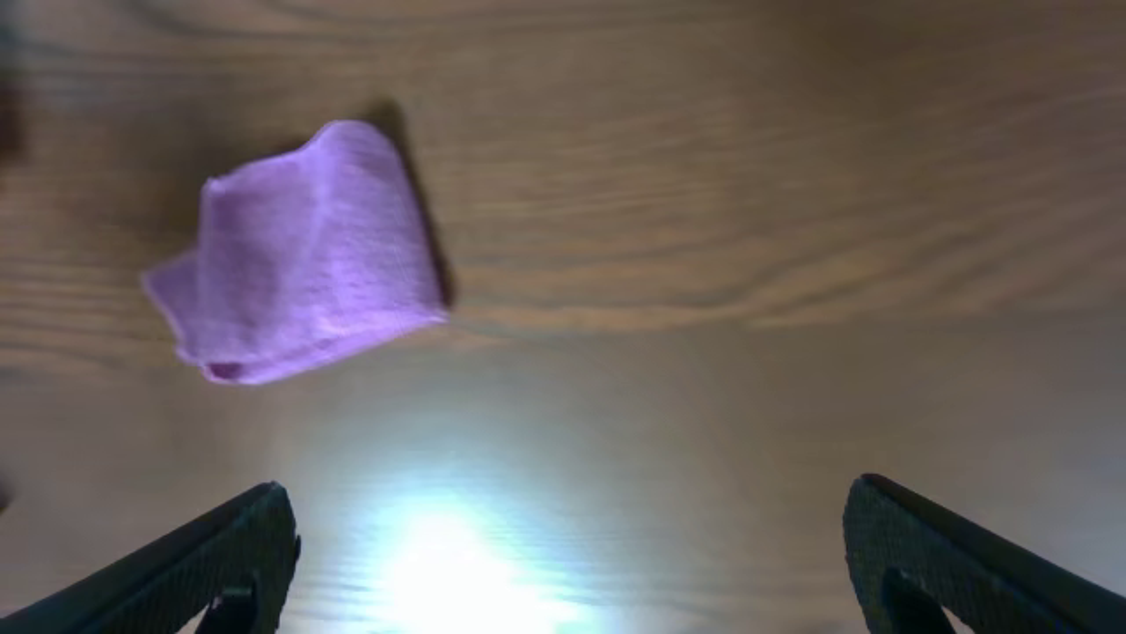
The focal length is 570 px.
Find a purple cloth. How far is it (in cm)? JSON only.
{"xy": [303, 282], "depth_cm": 32.0}
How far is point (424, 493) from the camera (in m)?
0.364
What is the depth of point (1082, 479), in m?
0.326
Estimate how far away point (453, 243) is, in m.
0.361
